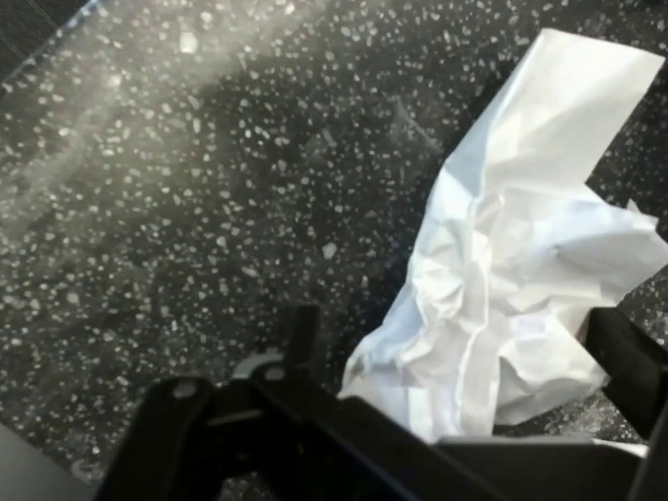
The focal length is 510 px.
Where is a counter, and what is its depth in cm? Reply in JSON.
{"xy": [225, 209], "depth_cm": 15.7}
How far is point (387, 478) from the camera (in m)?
0.08
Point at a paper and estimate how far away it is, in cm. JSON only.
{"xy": [490, 285], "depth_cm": 14.5}
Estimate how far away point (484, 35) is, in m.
0.15
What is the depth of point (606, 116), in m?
0.15
